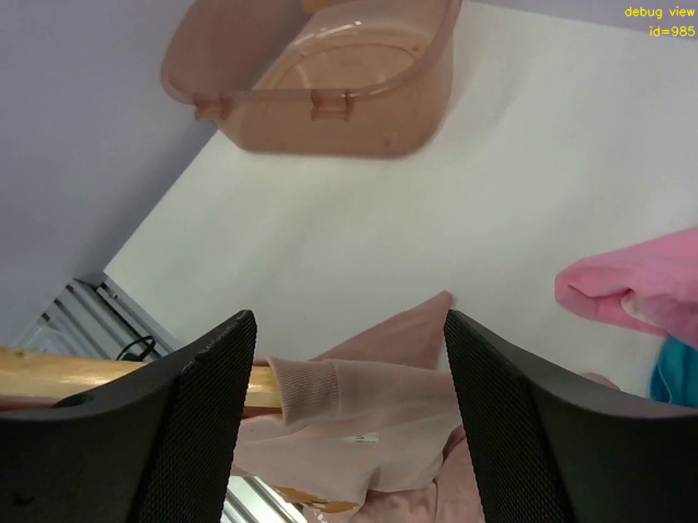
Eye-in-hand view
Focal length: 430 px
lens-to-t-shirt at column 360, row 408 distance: 178 mm
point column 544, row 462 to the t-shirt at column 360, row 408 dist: 110 mm
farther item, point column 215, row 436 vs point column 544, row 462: Point column 215, row 436
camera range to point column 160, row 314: 633 mm
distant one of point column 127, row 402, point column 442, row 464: Point column 442, row 464
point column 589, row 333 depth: 446 mm
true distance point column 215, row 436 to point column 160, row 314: 579 mm
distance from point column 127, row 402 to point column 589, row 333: 472 mm
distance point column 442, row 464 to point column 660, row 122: 474 mm
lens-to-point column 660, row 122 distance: 510 mm
